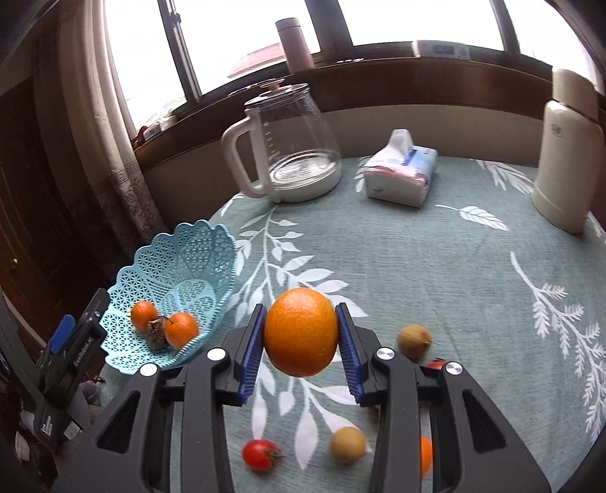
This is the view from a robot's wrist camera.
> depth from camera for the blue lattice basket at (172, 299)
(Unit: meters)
About 0.277 meters
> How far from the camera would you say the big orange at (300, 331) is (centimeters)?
About 9.7 centimeters
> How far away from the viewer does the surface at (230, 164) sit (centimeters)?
About 32.8 centimeters
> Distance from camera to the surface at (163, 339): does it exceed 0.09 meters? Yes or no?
Yes
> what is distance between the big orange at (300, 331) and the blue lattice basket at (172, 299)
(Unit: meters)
About 0.252 meters
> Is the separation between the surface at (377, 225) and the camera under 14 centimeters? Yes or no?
No
